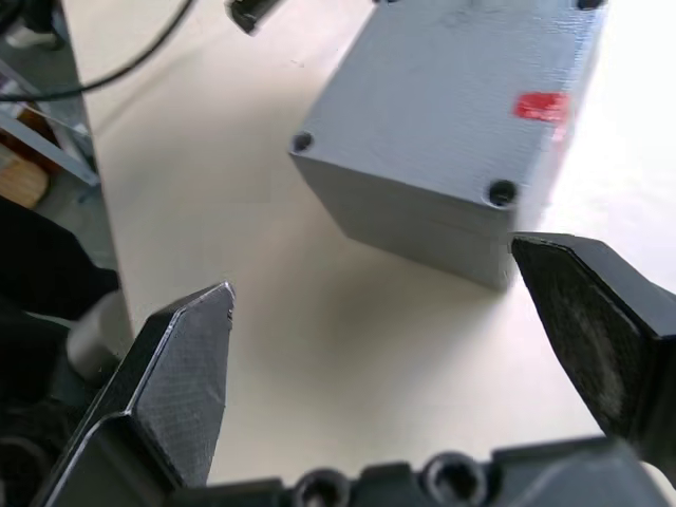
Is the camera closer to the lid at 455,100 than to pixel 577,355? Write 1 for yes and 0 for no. 0
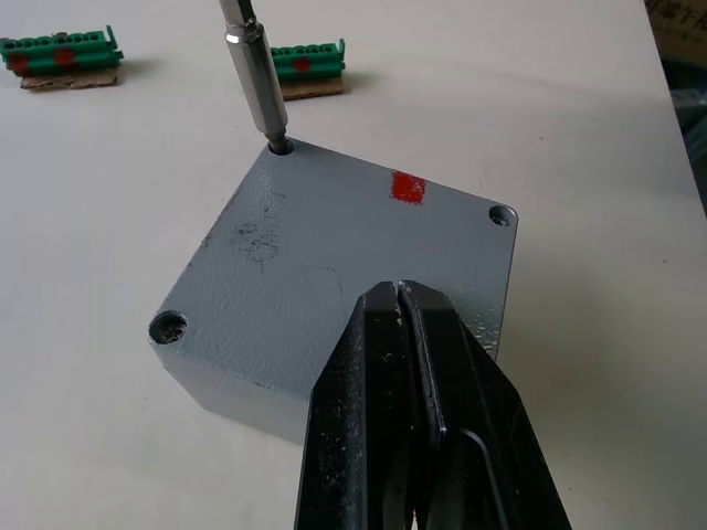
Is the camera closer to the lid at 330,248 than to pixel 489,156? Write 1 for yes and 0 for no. 1
